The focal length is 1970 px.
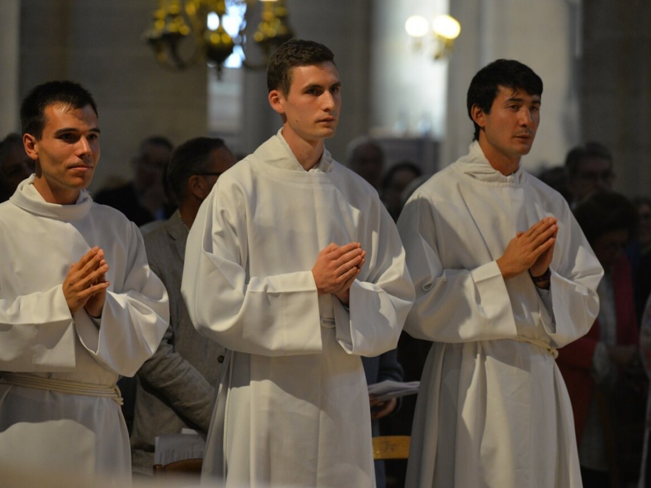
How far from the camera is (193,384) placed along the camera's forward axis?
836 centimetres

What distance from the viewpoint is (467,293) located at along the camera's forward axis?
7.82 meters

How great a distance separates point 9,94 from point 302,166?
11318 millimetres

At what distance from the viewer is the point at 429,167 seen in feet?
100.0

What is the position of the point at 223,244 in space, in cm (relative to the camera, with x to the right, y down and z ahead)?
(-37, 0, 710)

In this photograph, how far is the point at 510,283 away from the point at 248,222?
1.36 meters

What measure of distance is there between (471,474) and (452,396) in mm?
347

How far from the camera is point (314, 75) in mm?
7222

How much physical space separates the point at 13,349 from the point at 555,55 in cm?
1366

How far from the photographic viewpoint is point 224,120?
3937 centimetres

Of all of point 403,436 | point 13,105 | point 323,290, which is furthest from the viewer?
point 13,105

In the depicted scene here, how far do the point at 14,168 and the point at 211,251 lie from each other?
2.25 m

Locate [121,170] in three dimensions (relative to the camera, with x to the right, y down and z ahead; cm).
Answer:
(-202, -73, 1959)

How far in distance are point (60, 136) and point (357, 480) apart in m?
1.63

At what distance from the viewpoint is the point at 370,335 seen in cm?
706

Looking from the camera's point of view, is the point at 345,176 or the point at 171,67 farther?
the point at 171,67

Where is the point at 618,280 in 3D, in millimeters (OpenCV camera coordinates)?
(1687, 212, 11351)

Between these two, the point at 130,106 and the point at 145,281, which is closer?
the point at 145,281

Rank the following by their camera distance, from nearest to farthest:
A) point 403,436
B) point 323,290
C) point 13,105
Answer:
point 323,290 < point 403,436 < point 13,105

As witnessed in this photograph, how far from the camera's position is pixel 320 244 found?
7.29m

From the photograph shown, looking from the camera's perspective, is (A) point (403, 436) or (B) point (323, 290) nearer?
(B) point (323, 290)

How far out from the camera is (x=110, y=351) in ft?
22.4

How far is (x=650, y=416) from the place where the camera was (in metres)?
10.2
